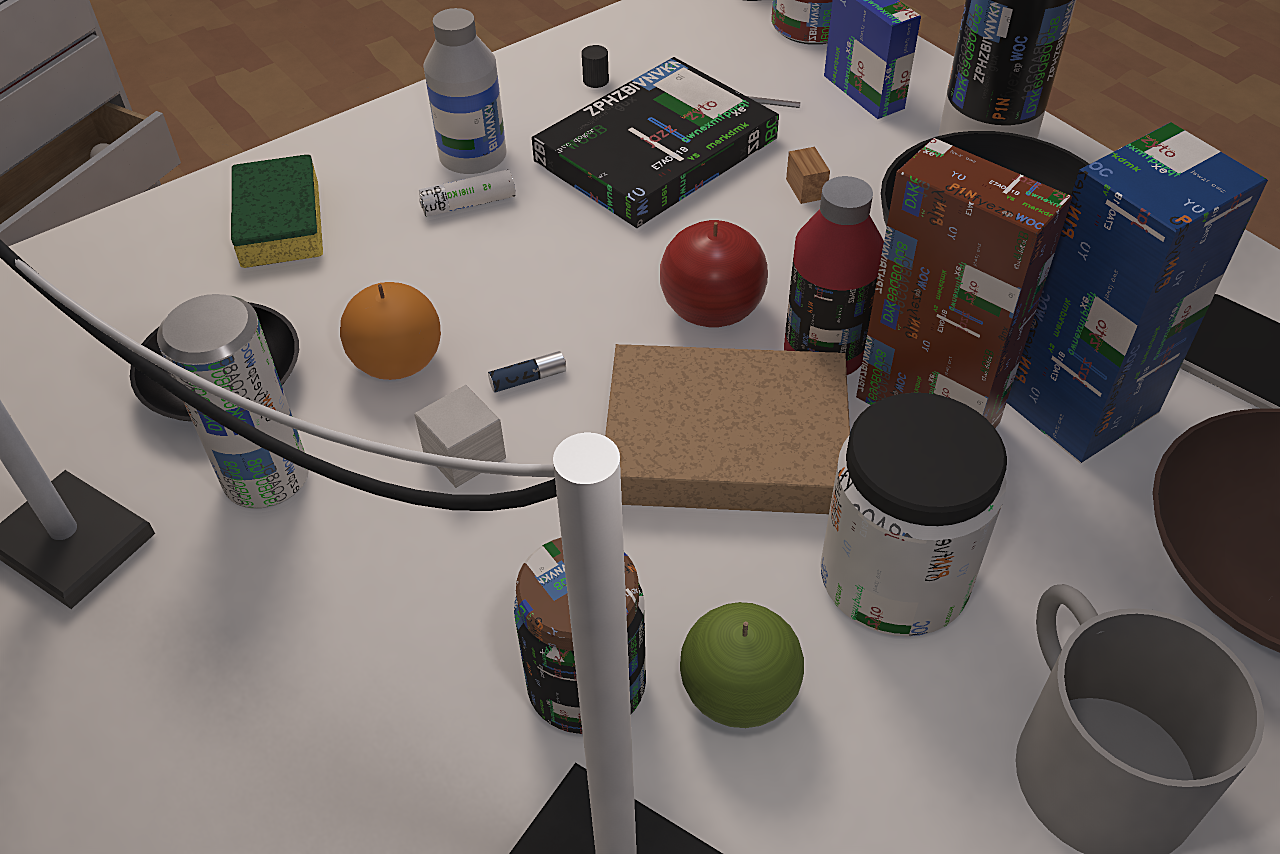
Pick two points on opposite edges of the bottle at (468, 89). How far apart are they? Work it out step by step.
True size ≈ 5.3 cm
Edge pixels: (428, 95), (498, 86)
Size in the image = √((498 − 428)² + (95 − 86)²) = 71 px
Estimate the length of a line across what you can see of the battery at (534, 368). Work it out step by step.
True size ≈ 5.1 cm
Edge pixels: (490, 382), (565, 360)
Size in the image = √((565 − 490)² + (382 − 360)²) = 78 px
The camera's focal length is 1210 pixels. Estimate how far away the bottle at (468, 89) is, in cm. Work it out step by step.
Depth = focal length × true size ÷ size in the image = 1210 × 5.3 ÷ 71 = 90.3 cm
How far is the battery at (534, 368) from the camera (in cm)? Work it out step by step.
Depth = focal length × true size ÷ size in the image = 1210 × 5.1 ÷ 78 = 79.1 cm
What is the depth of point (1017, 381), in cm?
76.0
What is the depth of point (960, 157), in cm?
65.4
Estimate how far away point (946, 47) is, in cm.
234.6
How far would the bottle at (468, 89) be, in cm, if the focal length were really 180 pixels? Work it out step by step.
Depth = focal length × true size ÷ size in the image = 180 × 5.3 ÷ 71 = 13.4 cm
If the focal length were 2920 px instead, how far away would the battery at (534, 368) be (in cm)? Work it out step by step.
Depth = focal length × true size ÷ size in the image = 2920 × 5.1 ÷ 78 = 190.9 cm
